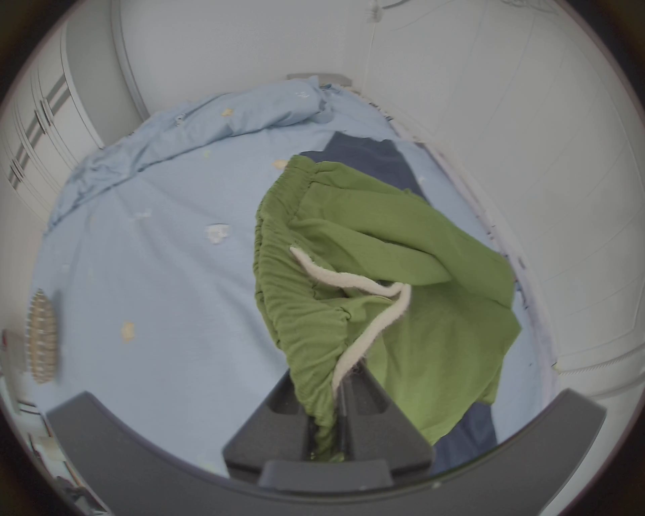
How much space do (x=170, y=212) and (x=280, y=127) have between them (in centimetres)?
36.3

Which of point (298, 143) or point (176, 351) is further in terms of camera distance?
point (298, 143)

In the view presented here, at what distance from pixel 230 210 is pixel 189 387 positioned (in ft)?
0.897

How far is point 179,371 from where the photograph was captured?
0.162 metres

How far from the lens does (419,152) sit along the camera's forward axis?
1.233ft

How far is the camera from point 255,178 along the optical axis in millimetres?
310

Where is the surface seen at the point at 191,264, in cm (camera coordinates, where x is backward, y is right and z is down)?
(-22.6, -19.8, 1.0)

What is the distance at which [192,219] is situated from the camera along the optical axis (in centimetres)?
26.2

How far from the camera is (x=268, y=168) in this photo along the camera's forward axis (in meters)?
0.324

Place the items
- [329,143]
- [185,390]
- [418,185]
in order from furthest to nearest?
[329,143] → [418,185] → [185,390]

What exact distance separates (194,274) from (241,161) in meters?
0.268

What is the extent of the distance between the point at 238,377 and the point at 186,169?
0.452m

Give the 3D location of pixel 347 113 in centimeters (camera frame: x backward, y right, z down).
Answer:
(-47.6, 8.7, -48.7)

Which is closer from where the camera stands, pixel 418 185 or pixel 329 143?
pixel 418 185

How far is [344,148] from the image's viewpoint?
1.141 ft

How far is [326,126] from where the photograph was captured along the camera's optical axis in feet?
1.378

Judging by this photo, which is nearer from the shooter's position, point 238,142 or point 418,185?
point 418,185

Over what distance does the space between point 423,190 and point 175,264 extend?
0.479 metres

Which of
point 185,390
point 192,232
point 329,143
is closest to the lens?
point 185,390

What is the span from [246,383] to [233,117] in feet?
1.917

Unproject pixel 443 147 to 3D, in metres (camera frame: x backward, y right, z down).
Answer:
(-0.372, 0.342, -0.310)

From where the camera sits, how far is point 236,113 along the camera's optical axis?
0.362m

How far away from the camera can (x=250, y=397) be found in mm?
161
